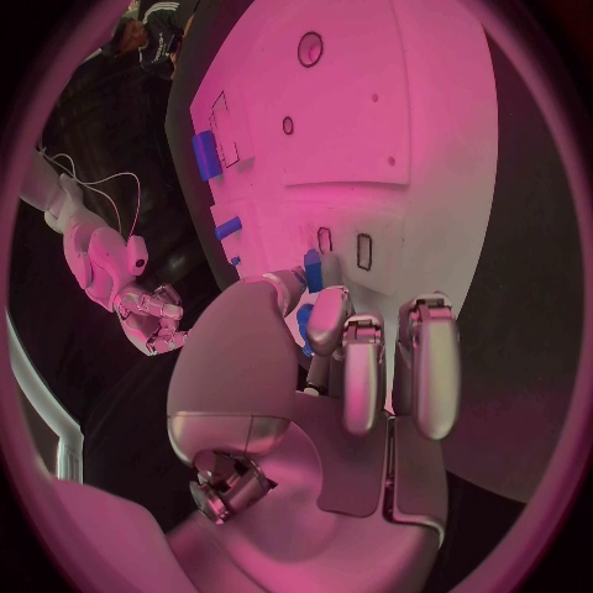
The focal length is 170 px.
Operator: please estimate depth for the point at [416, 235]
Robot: It's 0.091 m away.
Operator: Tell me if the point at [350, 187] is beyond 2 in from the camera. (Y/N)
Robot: Y
